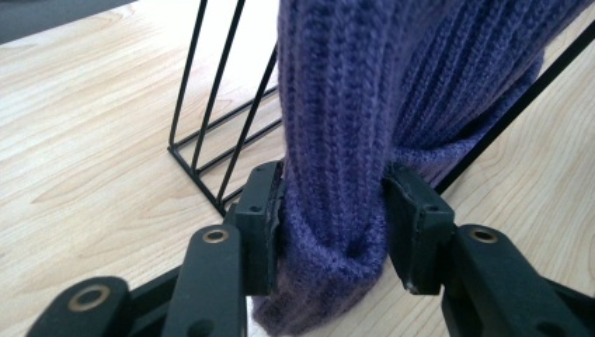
Q1. Along the viewing direction, how far away is the spot at pixel (101,155)? (in metres) Round it.
A1. I'd say 0.23 m.

Q2. From this vantage point, how far off is the spot at pixel (208,245)? (in metres) Round it.
A2. 0.06 m from the camera.

Q3. Is the spot at pixel (219,145) or is the spot at pixel (574,115) the farther one from the camera?
A3. Looks like the spot at pixel (574,115).

Q4. I'd like the distance from the camera to the spot at pixel (195,284). (in metres) Round it.
A4. Its depth is about 0.05 m.

